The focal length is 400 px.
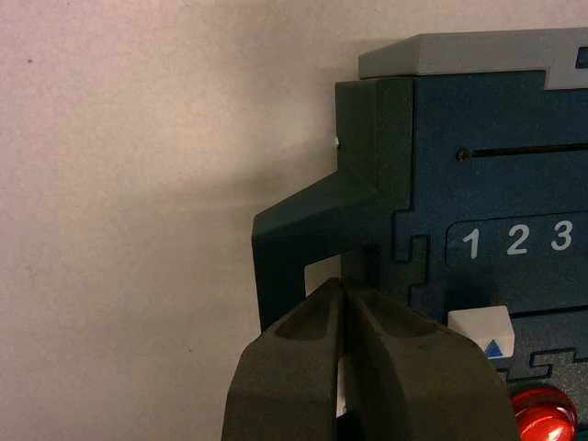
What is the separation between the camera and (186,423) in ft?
0.674

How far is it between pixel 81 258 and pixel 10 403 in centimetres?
9.0

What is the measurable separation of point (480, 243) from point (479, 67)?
0.162 ft

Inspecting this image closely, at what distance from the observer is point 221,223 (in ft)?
0.554

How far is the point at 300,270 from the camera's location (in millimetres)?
115

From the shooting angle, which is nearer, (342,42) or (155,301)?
(342,42)

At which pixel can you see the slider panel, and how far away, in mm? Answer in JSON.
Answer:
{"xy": [561, 211], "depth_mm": 113}

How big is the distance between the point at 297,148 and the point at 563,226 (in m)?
0.096

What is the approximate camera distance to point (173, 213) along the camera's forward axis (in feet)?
0.548

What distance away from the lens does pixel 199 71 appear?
14.8cm

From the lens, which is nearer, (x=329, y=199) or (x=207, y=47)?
(x=329, y=199)

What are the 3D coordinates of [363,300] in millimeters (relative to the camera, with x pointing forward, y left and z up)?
(96, -17, -20)

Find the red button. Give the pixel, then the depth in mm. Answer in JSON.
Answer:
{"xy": [545, 418], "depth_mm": 133}

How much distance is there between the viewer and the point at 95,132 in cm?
15.5

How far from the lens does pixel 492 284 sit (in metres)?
0.120

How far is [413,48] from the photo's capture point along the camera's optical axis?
98 mm

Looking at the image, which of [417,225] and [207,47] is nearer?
[417,225]

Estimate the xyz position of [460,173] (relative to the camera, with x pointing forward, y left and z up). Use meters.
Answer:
(0.106, -0.046, 0.013)

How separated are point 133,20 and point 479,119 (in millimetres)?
121
